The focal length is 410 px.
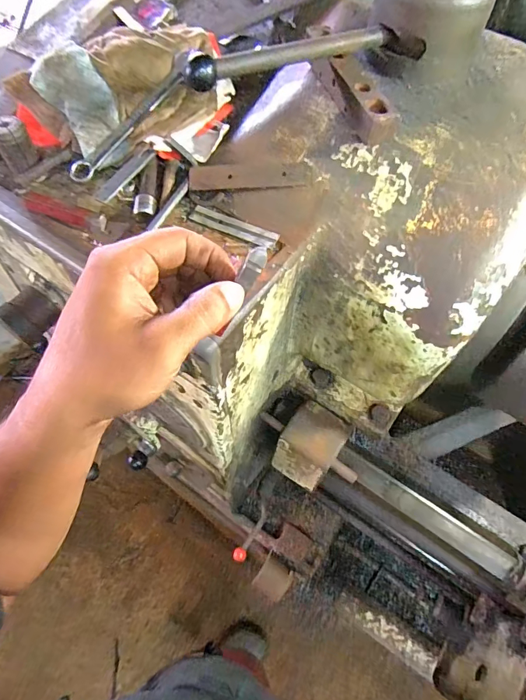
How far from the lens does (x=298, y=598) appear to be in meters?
1.279

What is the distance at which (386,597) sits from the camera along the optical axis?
3.972 ft

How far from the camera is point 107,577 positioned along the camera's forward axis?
127.2 cm

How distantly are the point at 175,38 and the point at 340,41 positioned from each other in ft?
0.597

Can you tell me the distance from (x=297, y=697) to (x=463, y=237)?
53.73 inches

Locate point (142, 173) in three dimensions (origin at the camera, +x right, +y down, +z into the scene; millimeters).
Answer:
(-116, -170, 396)

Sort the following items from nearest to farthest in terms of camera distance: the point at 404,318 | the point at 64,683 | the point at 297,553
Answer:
1. the point at 404,318
2. the point at 297,553
3. the point at 64,683

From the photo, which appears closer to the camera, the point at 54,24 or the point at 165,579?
the point at 54,24

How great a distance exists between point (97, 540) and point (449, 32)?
1494mm

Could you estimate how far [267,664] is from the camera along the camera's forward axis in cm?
122.0

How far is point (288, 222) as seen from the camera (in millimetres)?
387

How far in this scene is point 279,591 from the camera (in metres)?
0.846

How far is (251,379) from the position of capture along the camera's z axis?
47.4 centimetres

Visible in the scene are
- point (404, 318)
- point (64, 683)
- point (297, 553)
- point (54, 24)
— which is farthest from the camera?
point (64, 683)

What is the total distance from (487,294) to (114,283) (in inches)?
11.89

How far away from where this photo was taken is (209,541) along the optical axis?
1.374 m

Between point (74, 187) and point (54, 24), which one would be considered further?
point (54, 24)

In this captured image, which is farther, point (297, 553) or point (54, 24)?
point (297, 553)

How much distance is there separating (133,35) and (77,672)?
4.755 feet

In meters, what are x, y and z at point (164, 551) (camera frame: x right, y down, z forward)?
(-0.321, 0.653, 1.335)

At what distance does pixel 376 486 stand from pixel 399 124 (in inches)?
18.65

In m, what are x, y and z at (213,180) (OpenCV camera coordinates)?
(-0.048, -0.163, 0.395)

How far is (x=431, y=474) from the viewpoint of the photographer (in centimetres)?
62.6
